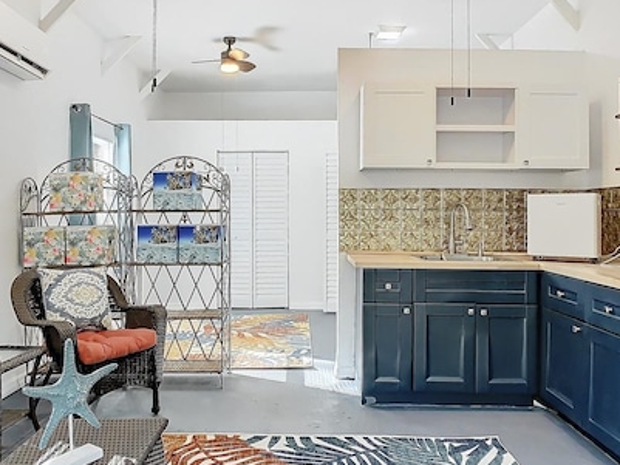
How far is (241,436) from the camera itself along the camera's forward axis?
10.1 feet

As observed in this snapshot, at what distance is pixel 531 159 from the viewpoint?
3946mm

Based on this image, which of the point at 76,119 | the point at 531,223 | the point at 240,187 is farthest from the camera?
the point at 240,187

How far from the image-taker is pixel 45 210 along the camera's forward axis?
3923 mm

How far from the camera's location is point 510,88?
397 centimetres

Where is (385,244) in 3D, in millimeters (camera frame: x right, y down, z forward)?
(550, 89, 4253)

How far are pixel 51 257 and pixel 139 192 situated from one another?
87cm

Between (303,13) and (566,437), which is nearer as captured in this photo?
(566,437)

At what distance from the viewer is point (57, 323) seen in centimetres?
308

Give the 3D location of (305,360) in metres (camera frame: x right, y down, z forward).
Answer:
(-0.04, 1.03, 4.68)

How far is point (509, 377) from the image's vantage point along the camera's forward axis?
11.6 feet

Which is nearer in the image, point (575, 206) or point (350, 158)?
point (575, 206)

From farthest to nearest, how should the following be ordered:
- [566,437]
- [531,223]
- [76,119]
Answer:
[76,119], [531,223], [566,437]

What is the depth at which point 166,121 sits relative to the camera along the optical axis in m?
7.16

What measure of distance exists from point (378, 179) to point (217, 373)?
1793 millimetres

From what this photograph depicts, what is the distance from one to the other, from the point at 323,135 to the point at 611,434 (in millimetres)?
4962

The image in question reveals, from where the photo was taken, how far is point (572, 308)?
123 inches

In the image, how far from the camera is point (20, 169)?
3.99 m

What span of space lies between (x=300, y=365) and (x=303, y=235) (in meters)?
2.77

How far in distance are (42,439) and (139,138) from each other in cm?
538

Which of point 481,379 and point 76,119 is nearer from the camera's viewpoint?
point 481,379

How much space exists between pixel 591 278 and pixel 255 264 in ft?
15.4

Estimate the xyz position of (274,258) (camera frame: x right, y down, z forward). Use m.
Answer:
(-0.44, 0.32, 7.12)
